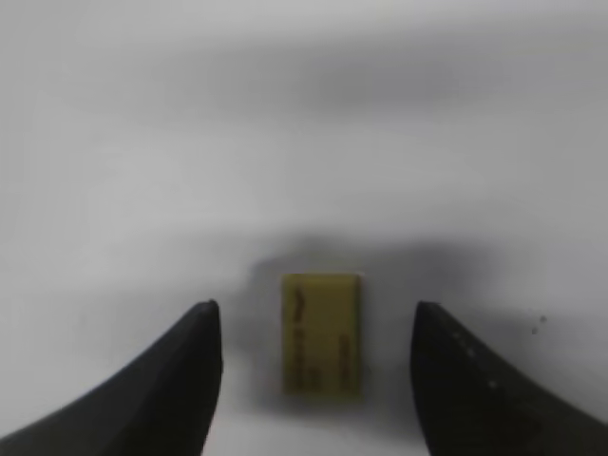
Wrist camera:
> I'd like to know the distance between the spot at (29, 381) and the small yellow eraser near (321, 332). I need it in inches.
Just about 4.0in.
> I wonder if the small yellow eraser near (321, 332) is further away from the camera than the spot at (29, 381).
No
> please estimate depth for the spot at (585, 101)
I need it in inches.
The spot at (585, 101) sits about 5.1in away.
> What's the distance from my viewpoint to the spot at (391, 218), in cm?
Depth: 13.8cm.
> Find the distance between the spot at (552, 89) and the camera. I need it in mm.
It's roughly 132mm from the lens.
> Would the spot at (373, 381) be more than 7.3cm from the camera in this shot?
Yes
